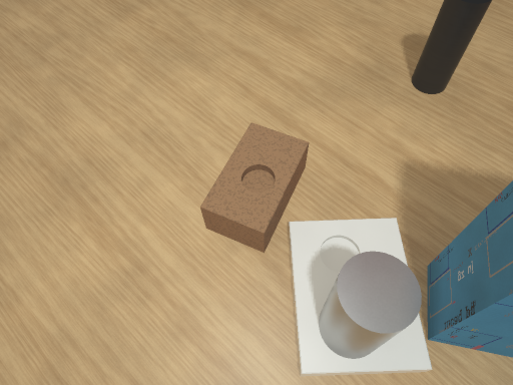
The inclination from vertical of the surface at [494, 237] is 0°.
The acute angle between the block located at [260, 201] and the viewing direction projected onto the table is 26°.
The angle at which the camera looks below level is 59°.
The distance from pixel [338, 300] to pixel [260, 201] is 8.7 centimetres.
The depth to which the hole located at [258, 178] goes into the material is 0.6 centimetres.
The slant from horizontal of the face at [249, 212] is 0°.
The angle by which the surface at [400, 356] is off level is 0°.
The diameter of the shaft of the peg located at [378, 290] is 3.3 centimetres.
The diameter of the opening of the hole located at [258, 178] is 2.0 centimetres.
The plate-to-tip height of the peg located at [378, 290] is 6.2 centimetres.
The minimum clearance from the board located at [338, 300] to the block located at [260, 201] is 0.7 centimetres.
